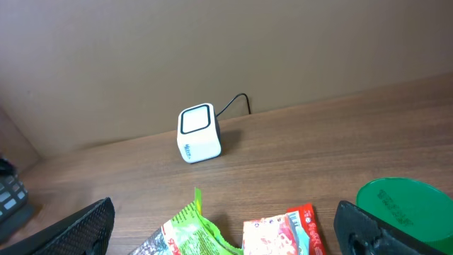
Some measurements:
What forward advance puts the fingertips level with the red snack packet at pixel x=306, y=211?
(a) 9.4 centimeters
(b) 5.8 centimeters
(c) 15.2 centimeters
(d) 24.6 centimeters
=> c
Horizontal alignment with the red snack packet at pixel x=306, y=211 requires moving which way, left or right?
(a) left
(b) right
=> b
